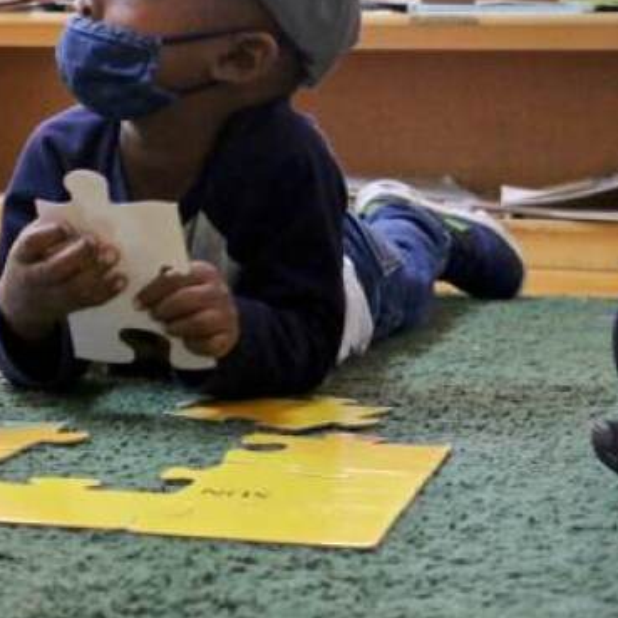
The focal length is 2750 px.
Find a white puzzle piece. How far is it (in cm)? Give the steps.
Location: (138, 265)
Edge pixels: (97, 173), (178, 369)
Apparent size = sqrt((178 - 97)**2 + (369 - 173)**2) = 212 px
Physical size ~ 14.8 cm
Distance from the camera = focal length * physical size / apparent size = 2750 * 14.8 / 212 = 192.0 cm
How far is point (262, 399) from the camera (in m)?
2.022
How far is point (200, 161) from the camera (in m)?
2.059
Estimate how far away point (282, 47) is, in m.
2.040
